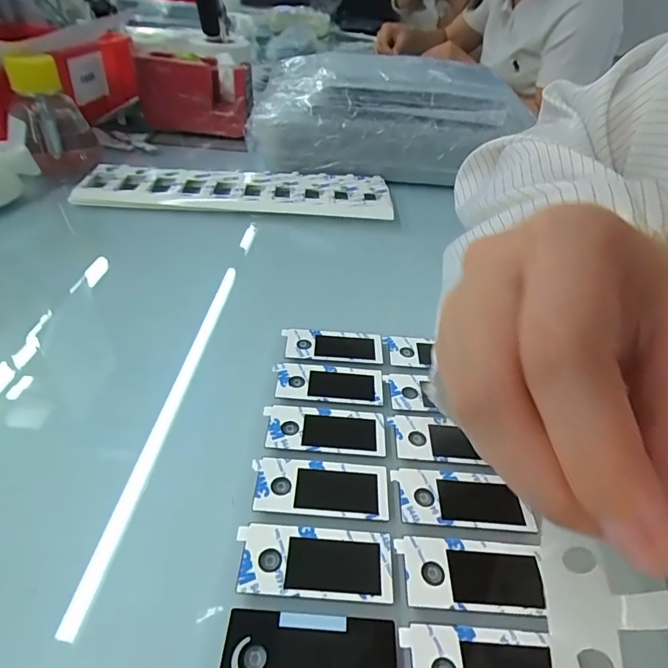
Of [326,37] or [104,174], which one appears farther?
[326,37]

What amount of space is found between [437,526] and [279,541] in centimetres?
6.7

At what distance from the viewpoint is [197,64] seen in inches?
21.47

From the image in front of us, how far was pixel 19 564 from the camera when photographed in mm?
1078

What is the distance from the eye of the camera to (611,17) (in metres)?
0.818

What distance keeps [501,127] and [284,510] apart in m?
0.427

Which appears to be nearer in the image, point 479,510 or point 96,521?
point 479,510

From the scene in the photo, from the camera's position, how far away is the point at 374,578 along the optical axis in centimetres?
17.6

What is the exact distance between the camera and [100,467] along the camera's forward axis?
45.27 inches

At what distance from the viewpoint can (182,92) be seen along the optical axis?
540 mm

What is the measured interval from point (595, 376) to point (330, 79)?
1.428 ft

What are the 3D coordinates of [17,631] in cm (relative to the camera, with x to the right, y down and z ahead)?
(-74.0, 69.6, 105.5)

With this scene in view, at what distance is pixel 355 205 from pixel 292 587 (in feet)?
1.076

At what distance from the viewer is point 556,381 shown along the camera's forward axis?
94mm

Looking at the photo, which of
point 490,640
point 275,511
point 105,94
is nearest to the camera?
point 490,640

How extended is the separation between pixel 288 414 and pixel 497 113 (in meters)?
0.380

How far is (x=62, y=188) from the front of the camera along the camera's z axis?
1.460 feet

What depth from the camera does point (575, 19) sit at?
788 millimetres

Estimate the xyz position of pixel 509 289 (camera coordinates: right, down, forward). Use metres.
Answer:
(0.046, -0.012, 0.117)

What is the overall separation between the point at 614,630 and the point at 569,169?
0.232 meters

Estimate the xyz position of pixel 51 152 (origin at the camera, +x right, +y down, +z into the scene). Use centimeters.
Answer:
(-28.3, -18.2, 45.2)

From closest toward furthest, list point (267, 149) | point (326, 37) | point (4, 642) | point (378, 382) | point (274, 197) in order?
point (378, 382)
point (274, 197)
point (267, 149)
point (4, 642)
point (326, 37)
